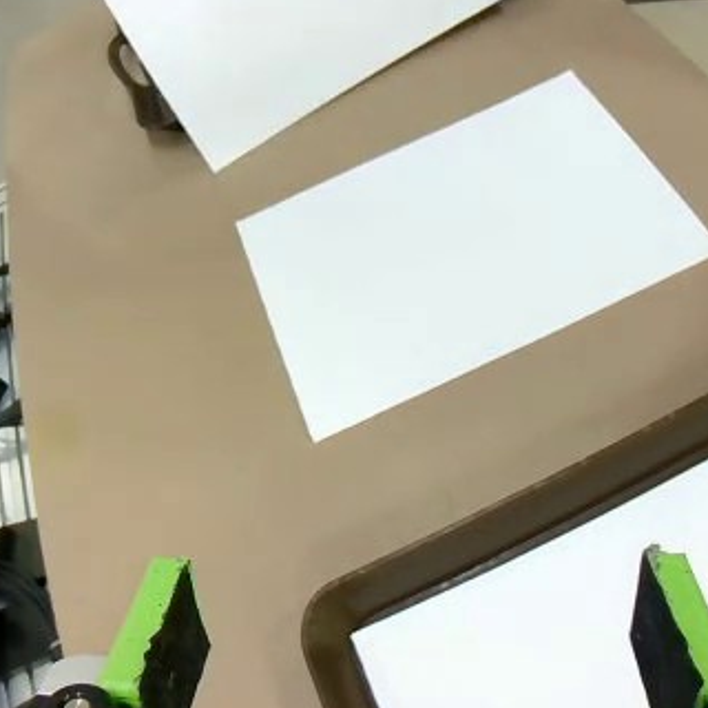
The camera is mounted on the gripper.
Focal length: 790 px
**Question:** How much length does the squared-up white sheet at column 525, row 217 have, in metres?
**Answer:** 0.293 metres

**Question:** Estimate the camera's range to the squared-up white sheet at column 525, row 217. Answer in metres.
**Answer:** 0.543 metres

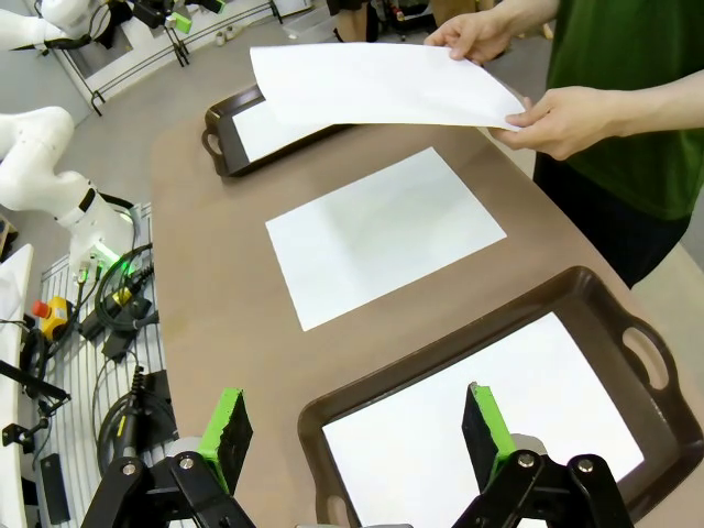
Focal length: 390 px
**Question:** Estimate the camera's range to the squared-up white sheet at column 394, row 226. Answer in metres.
**Answer:** 0.544 metres

